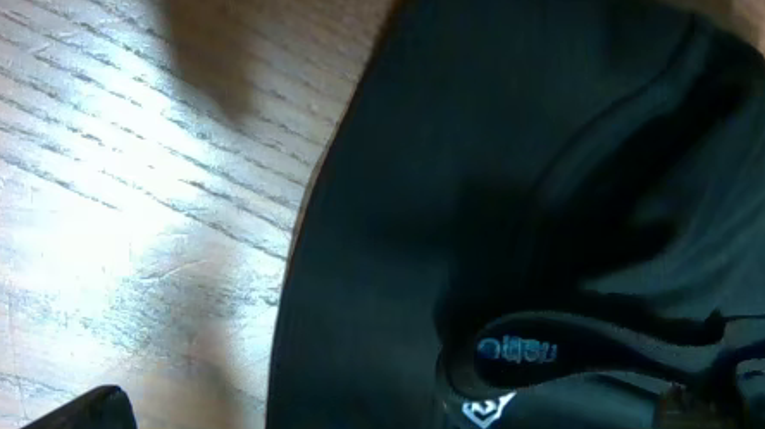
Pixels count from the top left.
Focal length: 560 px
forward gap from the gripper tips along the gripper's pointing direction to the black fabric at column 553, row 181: 7.6 centimetres
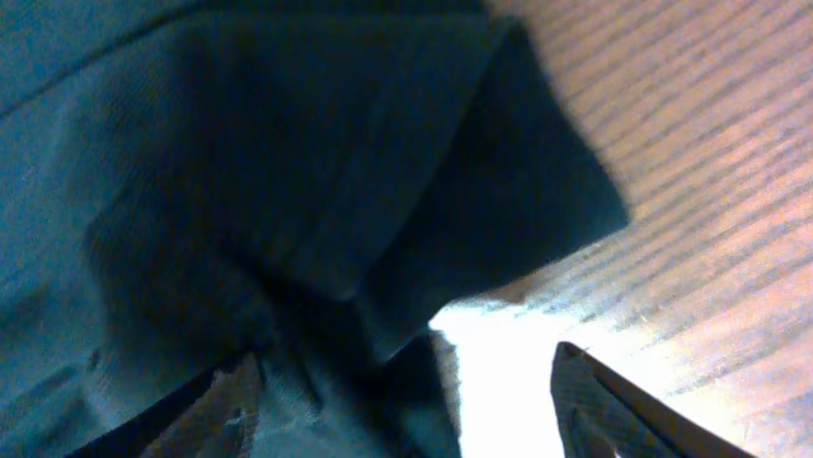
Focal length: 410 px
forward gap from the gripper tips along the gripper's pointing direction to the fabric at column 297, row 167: 3.4 centimetres
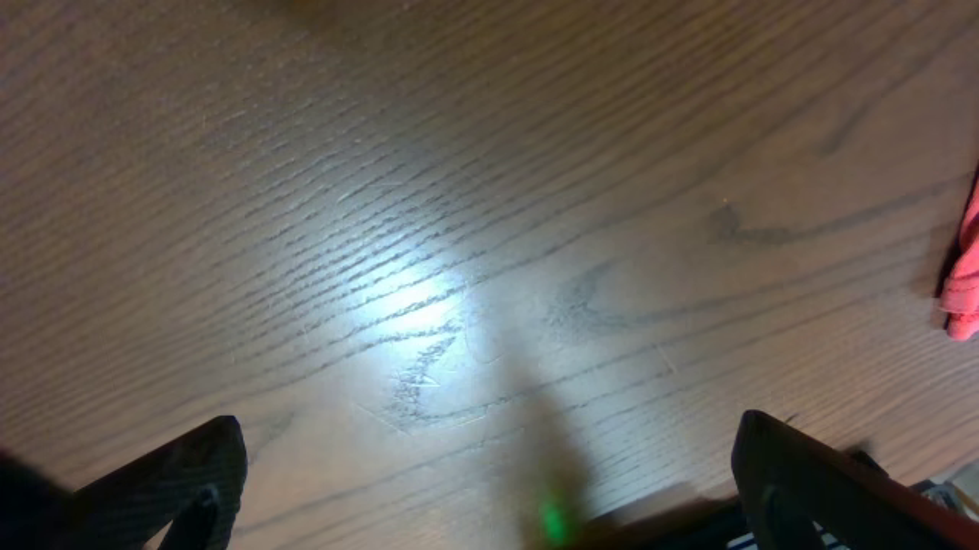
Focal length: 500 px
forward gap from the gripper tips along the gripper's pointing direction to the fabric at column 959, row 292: 14.5 centimetres
